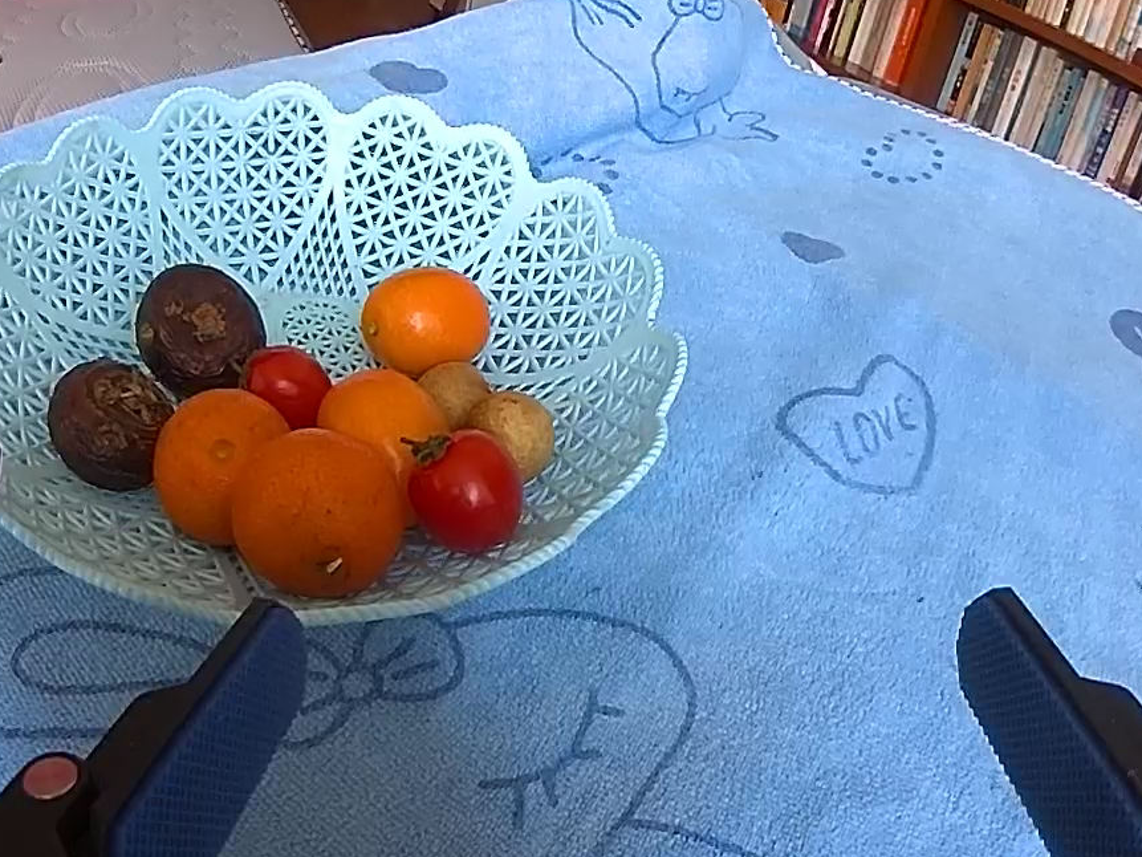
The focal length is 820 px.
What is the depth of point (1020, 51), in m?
1.277
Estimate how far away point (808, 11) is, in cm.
170.2
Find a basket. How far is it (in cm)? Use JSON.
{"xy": [311, 202], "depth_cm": 28.4}
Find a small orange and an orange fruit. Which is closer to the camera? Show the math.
Small orange: at (422, 316), depth: about 24.3 cm
Orange fruit: at (318, 502), depth: about 16.4 cm
Compare the depths: 16.4 < 24.3
Closer: orange fruit
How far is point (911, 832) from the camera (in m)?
0.171
